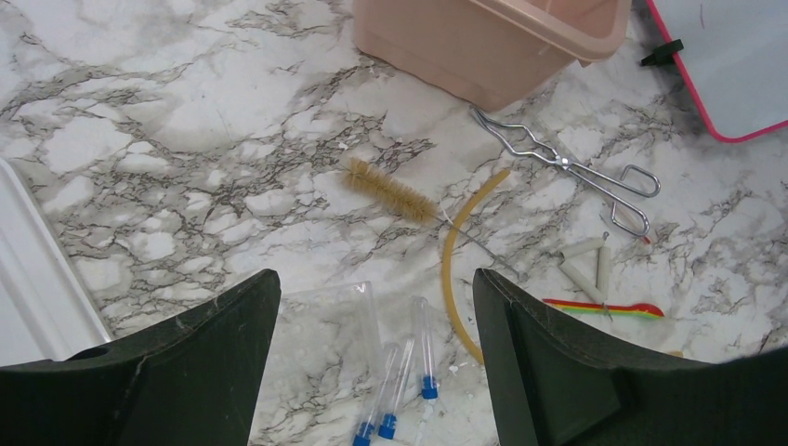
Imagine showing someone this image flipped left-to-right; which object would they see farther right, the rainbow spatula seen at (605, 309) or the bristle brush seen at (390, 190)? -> the bristle brush
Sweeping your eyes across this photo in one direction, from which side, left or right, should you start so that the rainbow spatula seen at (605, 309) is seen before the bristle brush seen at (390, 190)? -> right
